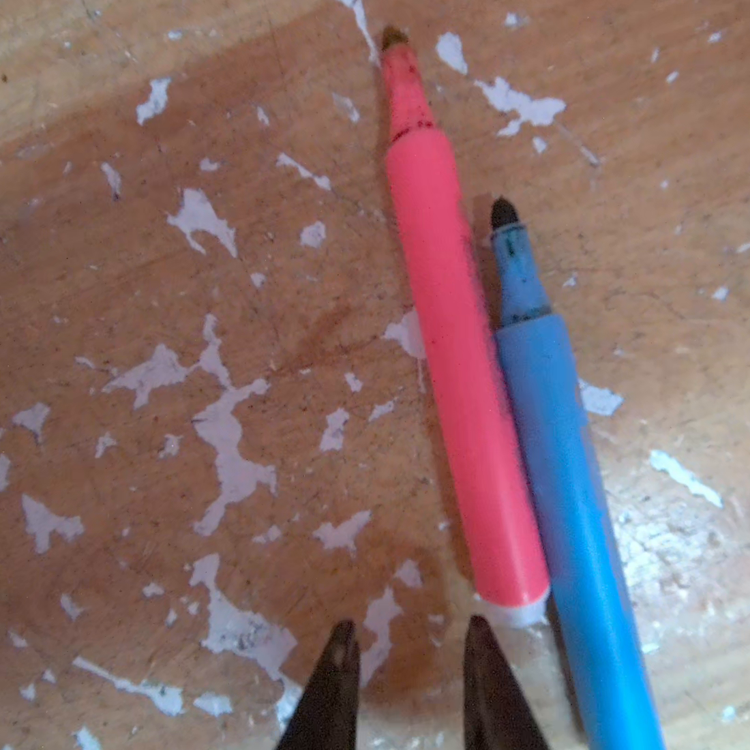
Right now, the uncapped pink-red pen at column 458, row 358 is 2 inches from the gripper tips.
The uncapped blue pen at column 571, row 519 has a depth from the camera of 4 inches.
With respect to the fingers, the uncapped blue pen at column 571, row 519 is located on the right.
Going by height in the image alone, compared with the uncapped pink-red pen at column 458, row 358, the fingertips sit lower.
